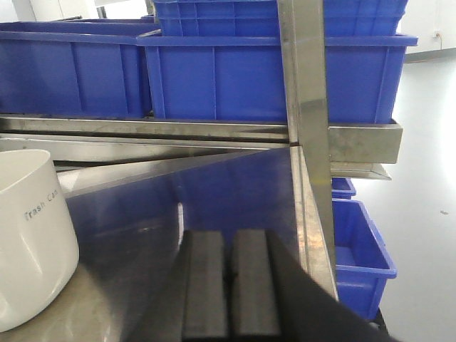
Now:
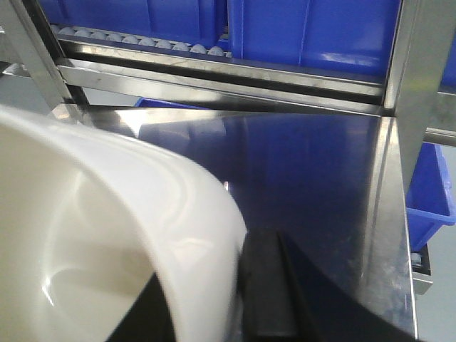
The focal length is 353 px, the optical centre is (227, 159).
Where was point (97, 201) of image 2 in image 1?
out of view
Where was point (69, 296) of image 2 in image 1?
out of view
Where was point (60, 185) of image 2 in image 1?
out of view
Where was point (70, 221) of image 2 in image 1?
out of view
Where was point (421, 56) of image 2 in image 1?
[308, 91]
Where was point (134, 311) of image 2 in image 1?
on the gripper
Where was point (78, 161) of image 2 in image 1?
out of view
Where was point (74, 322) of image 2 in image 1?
out of view
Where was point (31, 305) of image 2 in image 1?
out of view
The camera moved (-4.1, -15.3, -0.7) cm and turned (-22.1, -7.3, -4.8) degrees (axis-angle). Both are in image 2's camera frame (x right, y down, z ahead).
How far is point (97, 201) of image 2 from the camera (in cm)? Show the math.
In image 1: out of view, so can't triangulate
Estimated depth: about 17.3 cm
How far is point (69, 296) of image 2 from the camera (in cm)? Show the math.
In image 1: out of view, so can't triangulate
Estimated depth: about 16.6 cm
